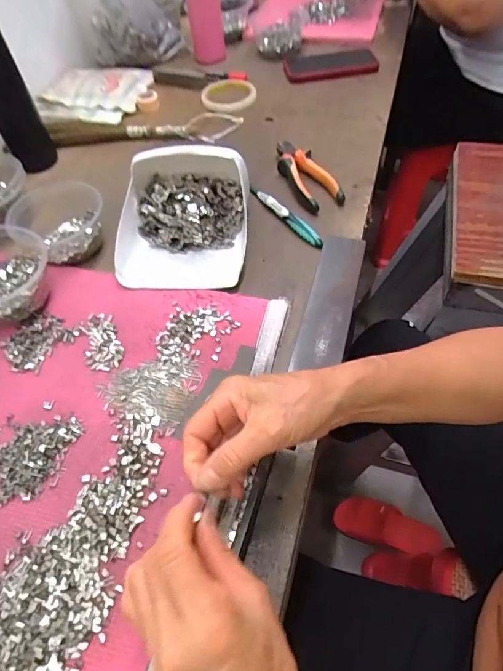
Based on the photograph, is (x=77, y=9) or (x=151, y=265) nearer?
(x=151, y=265)

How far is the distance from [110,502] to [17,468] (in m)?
0.091

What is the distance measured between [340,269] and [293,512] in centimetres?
27.6

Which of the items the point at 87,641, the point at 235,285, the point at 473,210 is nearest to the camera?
the point at 87,641

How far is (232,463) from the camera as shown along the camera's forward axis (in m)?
0.284

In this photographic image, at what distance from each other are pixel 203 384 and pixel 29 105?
0.503m

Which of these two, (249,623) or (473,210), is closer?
(249,623)

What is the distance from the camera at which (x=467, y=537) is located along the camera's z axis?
0.509m

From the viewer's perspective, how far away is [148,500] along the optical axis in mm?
361

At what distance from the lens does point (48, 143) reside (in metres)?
0.664

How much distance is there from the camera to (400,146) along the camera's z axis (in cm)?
122.8

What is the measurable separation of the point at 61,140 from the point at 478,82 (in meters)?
0.962

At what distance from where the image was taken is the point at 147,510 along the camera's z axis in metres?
0.358

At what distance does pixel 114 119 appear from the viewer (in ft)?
2.498

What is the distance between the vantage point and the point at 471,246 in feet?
1.867

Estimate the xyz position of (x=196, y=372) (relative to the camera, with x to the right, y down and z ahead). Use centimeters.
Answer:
(-5.4, 3.7, 43.1)

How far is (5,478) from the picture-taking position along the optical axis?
1.226ft

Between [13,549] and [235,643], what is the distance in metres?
0.226

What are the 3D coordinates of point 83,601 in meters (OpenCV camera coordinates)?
(-0.123, 0.195, 0.320)

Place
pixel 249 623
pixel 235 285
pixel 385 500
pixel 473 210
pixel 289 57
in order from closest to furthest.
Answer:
pixel 249 623
pixel 235 285
pixel 473 210
pixel 289 57
pixel 385 500

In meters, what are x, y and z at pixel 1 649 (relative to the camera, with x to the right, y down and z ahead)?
(-0.173, 0.217, 0.302)

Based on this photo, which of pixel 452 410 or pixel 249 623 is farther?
pixel 452 410

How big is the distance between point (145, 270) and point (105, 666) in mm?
374
